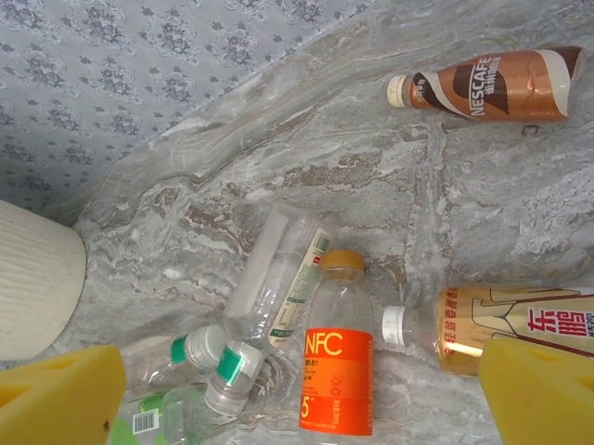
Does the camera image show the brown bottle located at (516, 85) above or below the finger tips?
above

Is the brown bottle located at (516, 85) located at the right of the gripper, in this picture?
yes

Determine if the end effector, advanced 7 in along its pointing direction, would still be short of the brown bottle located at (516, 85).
yes

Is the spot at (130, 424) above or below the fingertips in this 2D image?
below

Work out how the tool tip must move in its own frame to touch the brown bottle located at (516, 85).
7.0 in right, then 1.9 in up, then 9.5 in forward

